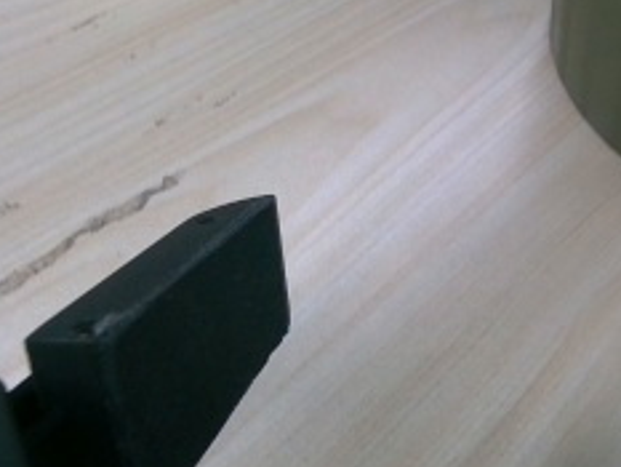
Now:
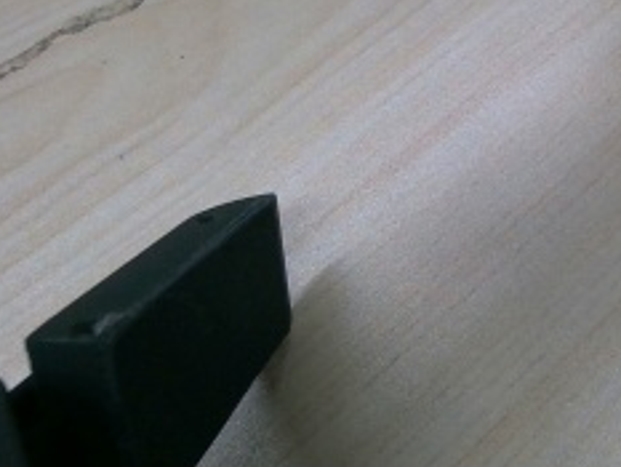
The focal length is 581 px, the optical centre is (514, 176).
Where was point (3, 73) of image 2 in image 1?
[37, 268]
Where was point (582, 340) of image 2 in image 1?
[481, 446]
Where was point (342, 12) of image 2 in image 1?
[303, 206]
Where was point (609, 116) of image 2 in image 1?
[497, 280]
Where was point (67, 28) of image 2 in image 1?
[87, 227]
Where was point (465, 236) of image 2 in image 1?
[399, 377]
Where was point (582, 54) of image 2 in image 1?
[478, 233]
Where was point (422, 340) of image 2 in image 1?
[372, 455]
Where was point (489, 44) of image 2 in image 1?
[412, 228]
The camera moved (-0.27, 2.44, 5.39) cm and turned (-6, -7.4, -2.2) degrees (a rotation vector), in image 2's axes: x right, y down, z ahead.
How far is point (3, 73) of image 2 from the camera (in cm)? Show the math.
In image 1: (37, 268)
Lens distortion: too large to triangulate
Depth by eye ≈ 11.9 cm
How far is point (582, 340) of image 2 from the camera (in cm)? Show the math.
In image 1: (481, 446)
Lens distortion: small
Corrected for the turn = (481, 446) rotated by (6, 7.4, 2.2) degrees = (547, 375)
Disparity in x = 547 - 582 = -35 px
Pixels from centre = 547 - 514 = 33 px
Depth = (focal length * move right - pixels from centre * move ahead) / disparity = (581 * (-0.27) - 33 * 5.39) / (-35) = (-156.87 - 177.87) / (-35) = -334.74 / (-35) = 9.6 cm
